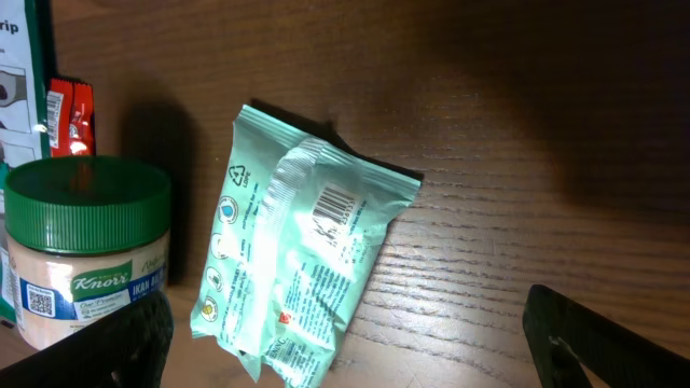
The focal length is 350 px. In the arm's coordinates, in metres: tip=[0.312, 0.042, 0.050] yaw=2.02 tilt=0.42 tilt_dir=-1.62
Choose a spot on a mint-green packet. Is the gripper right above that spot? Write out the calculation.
Mint-green packet: at (309, 204)
Spot straight below the gripper: (396, 241)
Offset right in the image ≈ -0.032 m
Offset up in the image ≈ 0.019 m
Image right, in the arm's axes = (cos(yaw), sin(yaw)) = (cos(2.02), sin(2.02)) = (-0.434, 0.901)
Image up, in the arm's axes = (-sin(yaw), cos(yaw)) = (-0.901, -0.434)
Move = offset right · image right + offset up · image up = -0.032 · (-0.434, 0.901) + 0.019 · (-0.901, -0.434) = (-0.003, -0.037) m
New position = tip + move = (0.312, 0.042) + (-0.003, -0.037) = (0.309, 0.005) m
Length of the move = √((-0.003)² + (-0.037)²) = 0.037 m
Lined up (within 0.02 m)? 0.037 ≥ 0.02, so no
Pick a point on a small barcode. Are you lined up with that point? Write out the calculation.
Small barcode: at (334, 208)
Spot straight below the gripper: (396, 241)
Offset right in the image ≈ -0.022 m
Offset up in the image ≈ 0.017 m
Image right, in the arm's axes = (cos(yaw), sin(yaw)) = (cos(2.02), sin(2.02)) = (-0.434, 0.901)
Image up, in the arm's axes = (-sin(yaw), cos(yaw)) = (-0.901, -0.434)
Move = offset right · image right + offset up · image up = -0.022 · (-0.434, 0.901) + 0.017 · (-0.901, -0.434) = (-0.006, -0.027) m
New position = tip + move = (0.312, 0.042) + (-0.006, -0.027) = (0.306, 0.015) m
Length of the move = √((-0.006)² + (-0.027)²) = 0.028 m
Lined up (within 0.02 m)? 0.028 ≥ 0.02, so no
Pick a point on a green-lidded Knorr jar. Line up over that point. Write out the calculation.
Green-lidded Knorr jar: at (87, 203)
Spot straight below the gripper: (396, 241)
Offset right in the image ≈ -0.121 m
Offset up in the image ≈ 0.017 m
Image right, in the arm's axes = (cos(yaw), sin(yaw)) = (cos(2.02), sin(2.02)) = (-0.434, 0.901)
Image up, in the arm's axes = (-sin(yaw), cos(yaw)) = (-0.901, -0.434)
Move = offset right · image right + offset up · image up = -0.121 · (-0.434, 0.901) + 0.017 · (-0.901, -0.434) = (0.037, -0.116) m
New position = tip + move = (0.312, 0.042) + (0.037, -0.116) = (0.349, -0.074) m
Length of the move = √(0.037² + (-0.116)²) = 0.122 m
Already lined up (within 0.02 m)? 0.122 ≥ 0.02, so no
